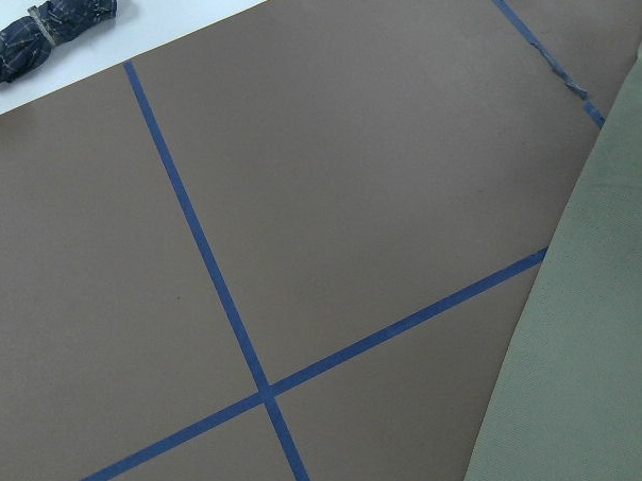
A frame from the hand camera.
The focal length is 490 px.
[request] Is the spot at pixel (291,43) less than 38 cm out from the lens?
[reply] nope
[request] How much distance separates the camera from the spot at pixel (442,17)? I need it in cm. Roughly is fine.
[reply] 55 cm
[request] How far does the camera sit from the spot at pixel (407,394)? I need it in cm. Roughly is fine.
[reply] 41 cm
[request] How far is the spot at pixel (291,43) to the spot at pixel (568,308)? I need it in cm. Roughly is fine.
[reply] 39 cm
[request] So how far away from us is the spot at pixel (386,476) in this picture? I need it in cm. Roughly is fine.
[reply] 39 cm
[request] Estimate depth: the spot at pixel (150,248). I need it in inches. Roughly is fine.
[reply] 19 in
